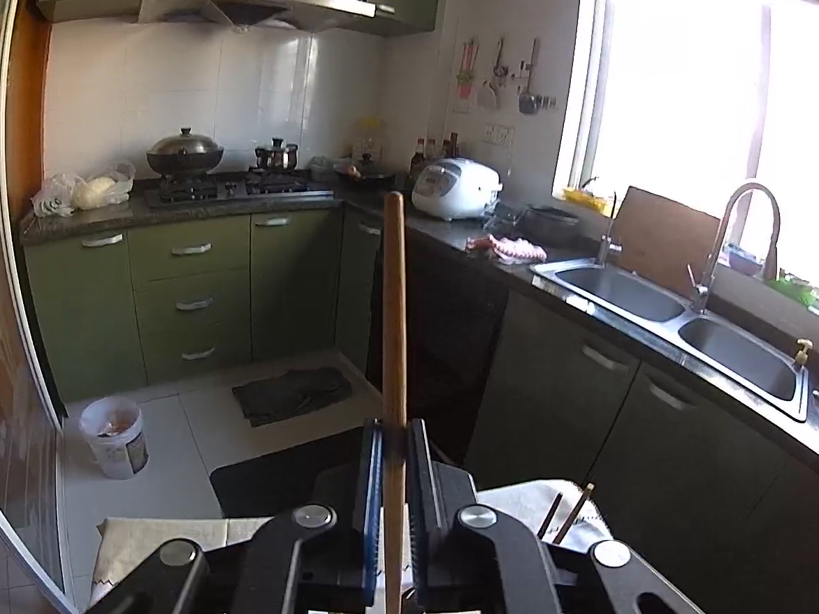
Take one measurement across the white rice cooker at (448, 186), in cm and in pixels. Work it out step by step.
Real size ≈ 29.8 cm
Opposite edges: (418, 176), (494, 202)
Apparent size = √((494 - 418)² + (202 - 176)²) = 80 px
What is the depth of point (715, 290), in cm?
107.2
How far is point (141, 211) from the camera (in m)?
1.294
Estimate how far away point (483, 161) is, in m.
1.748
